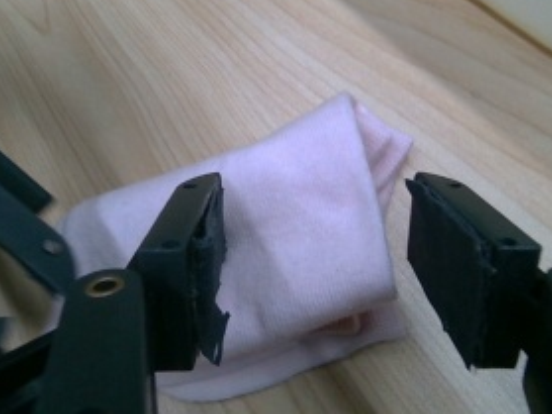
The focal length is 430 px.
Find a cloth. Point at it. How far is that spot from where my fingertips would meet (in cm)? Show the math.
Where the fingertips would meet: at (314, 201), depth ≈ 11.2 cm
Cloth: at (307, 294), depth ≈ 10.1 cm
Ahead = object depth - fingertip depth = 10.1 - 11.2 = -1.1 cm
Right of the fingertips ≈ -0.2 cm
Down from the fingertips ≈ 2.1 cm
Total distance = √(ahead² + right² + down²) = √((-1.1)² + (-0.2)² + 2.1²) = 2.4 cm
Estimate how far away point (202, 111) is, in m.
0.154
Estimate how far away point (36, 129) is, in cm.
15.4
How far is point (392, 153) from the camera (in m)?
0.138
